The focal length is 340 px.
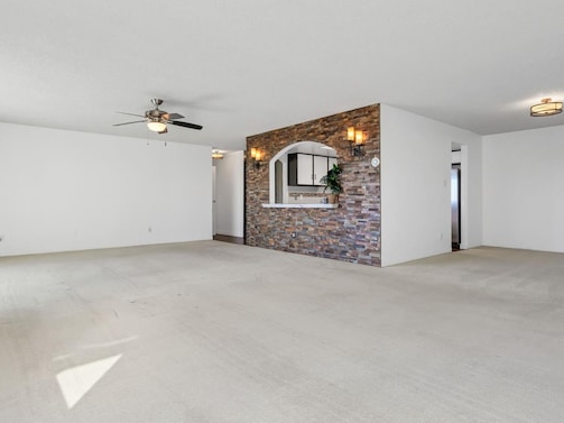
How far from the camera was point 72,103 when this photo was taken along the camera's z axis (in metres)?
5.79

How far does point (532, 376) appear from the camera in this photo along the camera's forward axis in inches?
87.8

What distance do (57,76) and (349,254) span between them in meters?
5.28

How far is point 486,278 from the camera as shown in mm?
4993

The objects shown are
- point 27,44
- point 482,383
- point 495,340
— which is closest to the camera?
point 482,383

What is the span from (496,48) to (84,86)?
5.37 meters

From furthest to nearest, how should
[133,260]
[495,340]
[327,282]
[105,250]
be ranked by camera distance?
1. [105,250]
2. [133,260]
3. [327,282]
4. [495,340]

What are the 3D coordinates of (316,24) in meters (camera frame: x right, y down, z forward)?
(0.33, -1.77, 3.17)

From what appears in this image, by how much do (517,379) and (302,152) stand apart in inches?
331

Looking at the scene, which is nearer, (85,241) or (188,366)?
(188,366)

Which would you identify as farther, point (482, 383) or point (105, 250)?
point (105, 250)

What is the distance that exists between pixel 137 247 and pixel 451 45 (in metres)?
7.86

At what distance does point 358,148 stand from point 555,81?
9.50 ft

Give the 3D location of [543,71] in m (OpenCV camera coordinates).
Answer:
(3.35, -1.80, 4.35)

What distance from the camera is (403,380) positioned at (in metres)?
2.18

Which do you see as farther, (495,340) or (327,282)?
(327,282)

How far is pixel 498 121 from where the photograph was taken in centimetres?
717

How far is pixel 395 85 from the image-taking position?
4.92 meters

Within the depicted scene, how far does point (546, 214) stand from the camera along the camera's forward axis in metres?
7.78

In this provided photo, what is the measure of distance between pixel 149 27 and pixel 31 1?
92 cm

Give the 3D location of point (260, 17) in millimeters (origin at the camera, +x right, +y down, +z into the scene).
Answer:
(-194, -1760, 3046)

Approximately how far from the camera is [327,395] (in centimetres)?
201

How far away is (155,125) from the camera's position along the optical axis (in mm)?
5485
